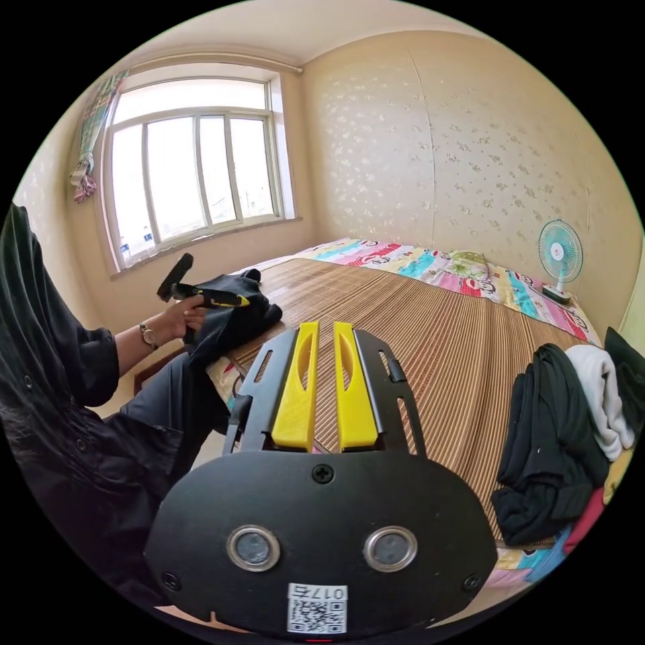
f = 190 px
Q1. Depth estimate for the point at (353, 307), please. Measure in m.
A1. I'd estimate 0.729 metres.

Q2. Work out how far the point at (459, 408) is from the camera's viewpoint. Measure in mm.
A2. Maybe 338 millimetres.

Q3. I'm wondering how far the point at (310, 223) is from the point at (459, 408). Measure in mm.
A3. approx 2463 millimetres

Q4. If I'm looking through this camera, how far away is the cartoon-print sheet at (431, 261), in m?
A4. The depth is 1.238 metres.

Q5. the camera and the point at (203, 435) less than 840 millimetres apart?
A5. Yes

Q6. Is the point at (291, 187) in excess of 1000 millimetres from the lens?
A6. Yes

